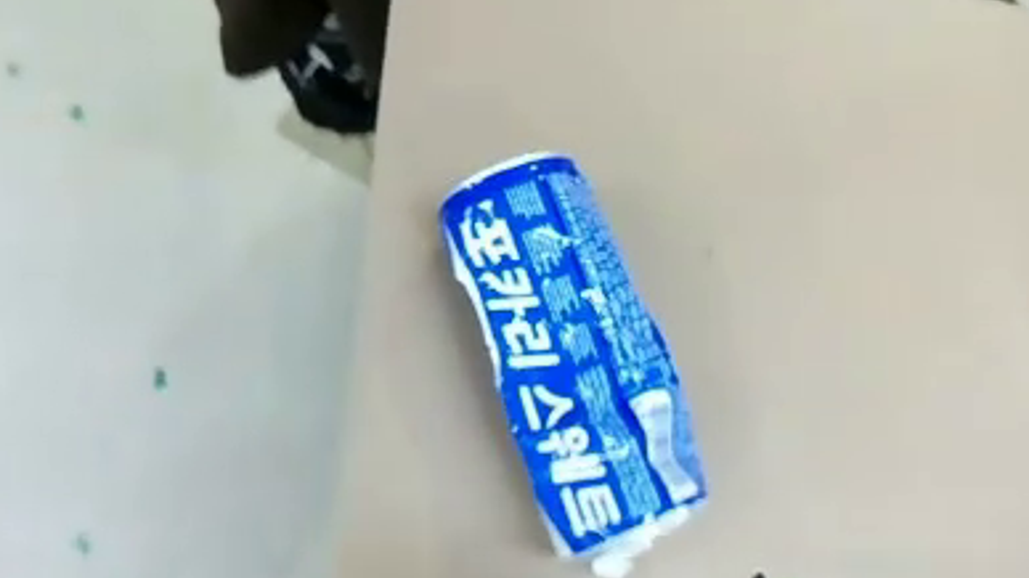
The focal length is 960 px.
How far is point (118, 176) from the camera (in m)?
1.25
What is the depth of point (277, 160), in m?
1.24
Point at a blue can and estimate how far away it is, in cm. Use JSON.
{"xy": [579, 364], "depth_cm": 30.1}
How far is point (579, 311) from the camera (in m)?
0.30
